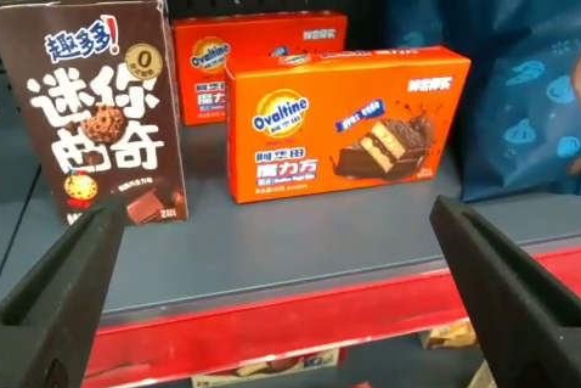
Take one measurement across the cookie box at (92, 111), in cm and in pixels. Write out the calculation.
Actual size: about 8.7 cm
Endpoints: (25, 118), (174, 104)
Size in pixels = sqrt((174 - 25)^2 + (118 - 104)^2) = 150 px
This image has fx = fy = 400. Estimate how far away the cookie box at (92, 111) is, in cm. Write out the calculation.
Distance from the camera = focal length * actual size / size in pixels = 400 * 8.7 / 150 = 23.2 cm
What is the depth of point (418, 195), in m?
0.319
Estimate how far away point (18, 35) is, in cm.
20.6
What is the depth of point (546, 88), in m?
0.281
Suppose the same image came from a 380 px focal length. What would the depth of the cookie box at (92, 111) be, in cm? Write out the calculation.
Distance from the camera = focal length * actual size / size in pixels = 380 * 8.7 / 150 = 22.0 cm
